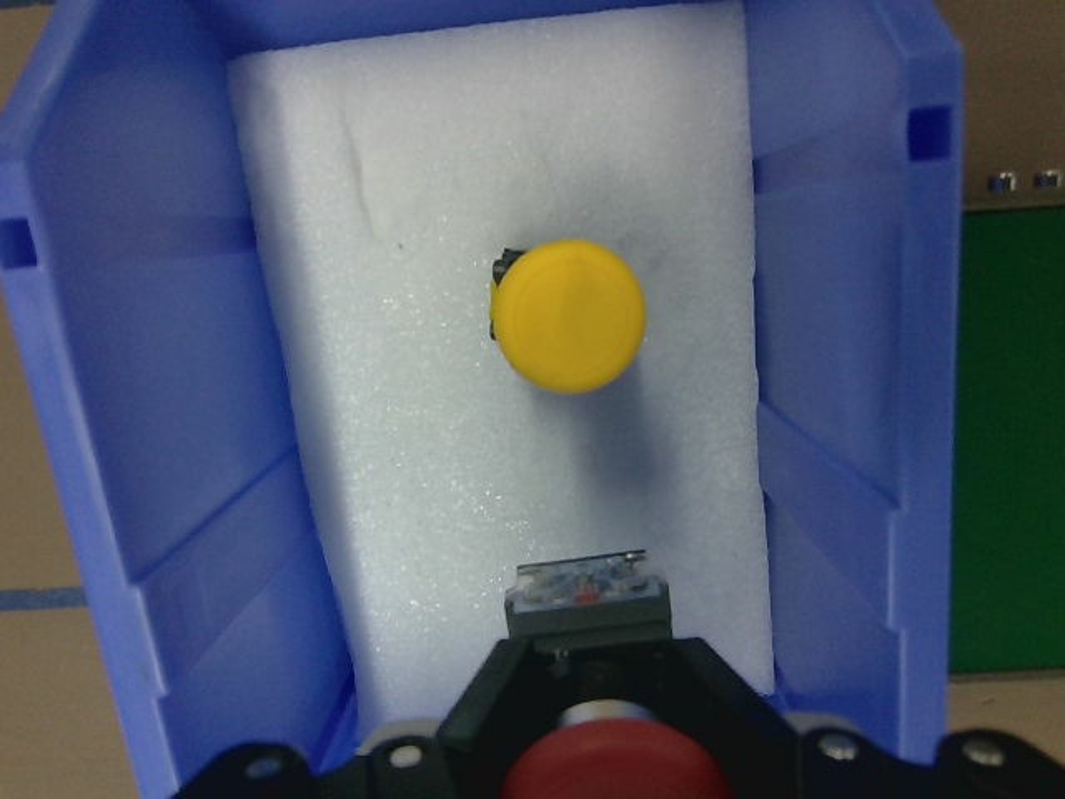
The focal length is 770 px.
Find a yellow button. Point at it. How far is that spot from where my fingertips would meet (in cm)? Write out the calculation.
Where the fingertips would meet: at (596, 679), depth ≈ 16.0 cm
Yellow button: at (568, 303), depth ≈ 19.2 cm
Forward = object depth − fingertip depth = 19.2 − 16.0 = 3.2 cm
Right of the fingertips ≈ -0.5 cm
Down from the fingertips ≈ -8.2 cm
Total distance = √(forward² + right² + down²) = √(3.2² + (-0.5)² + (-8.2)²) = 8.8 cm
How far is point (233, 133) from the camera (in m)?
0.261
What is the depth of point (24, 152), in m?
0.162
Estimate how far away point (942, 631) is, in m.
0.179
